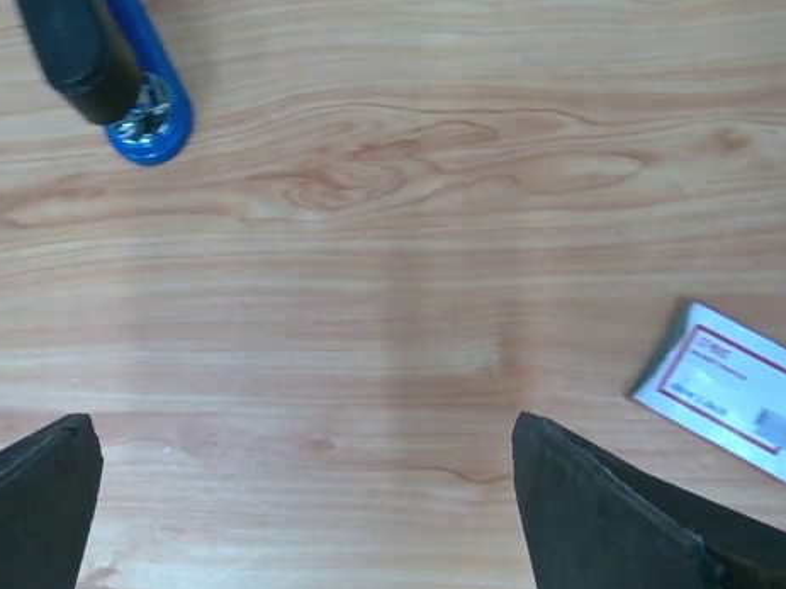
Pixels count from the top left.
Relative to the gripper, the stapler at (102, 63) is on the left.
Taken left-right from the claw, the red-and-white carton at (761, 399) is located 158 millimetres to the right.
In the gripper's forward direction, the gap from the tips to the red-and-white carton at (761, 399) measures 60 millimetres.
